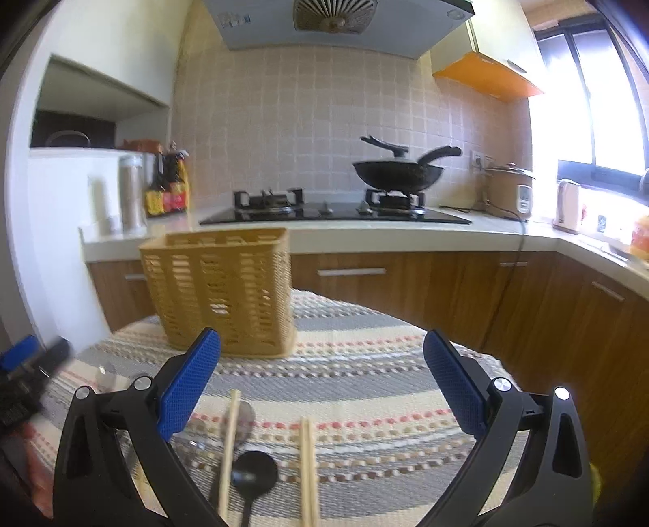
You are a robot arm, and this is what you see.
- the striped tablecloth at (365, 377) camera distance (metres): 0.25
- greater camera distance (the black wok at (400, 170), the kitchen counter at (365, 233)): black wok
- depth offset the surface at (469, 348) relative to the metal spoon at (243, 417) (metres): 0.48
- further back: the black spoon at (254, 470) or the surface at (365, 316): surface at (365, 316)
